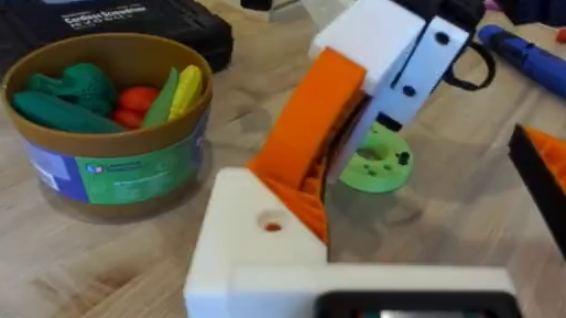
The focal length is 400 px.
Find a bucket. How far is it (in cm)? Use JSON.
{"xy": [113, 175], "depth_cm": 27.4}
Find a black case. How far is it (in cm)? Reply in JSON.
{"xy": [21, 24], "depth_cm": 39.5}
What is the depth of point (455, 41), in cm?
18.5
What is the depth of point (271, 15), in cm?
62.8
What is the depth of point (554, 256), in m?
0.36
